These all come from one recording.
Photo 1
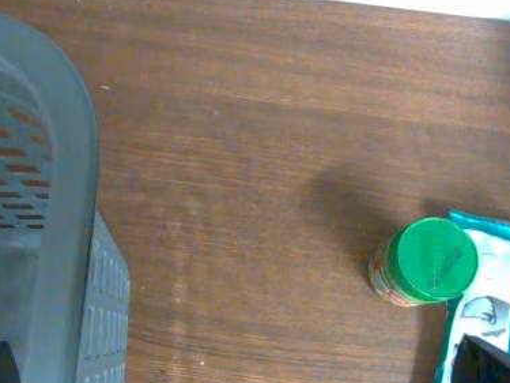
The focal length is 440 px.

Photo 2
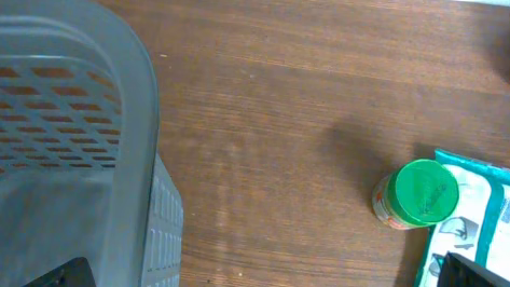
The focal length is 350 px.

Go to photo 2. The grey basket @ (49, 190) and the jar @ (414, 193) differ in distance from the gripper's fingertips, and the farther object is the grey basket.
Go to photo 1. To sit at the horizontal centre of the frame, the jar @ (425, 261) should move left.
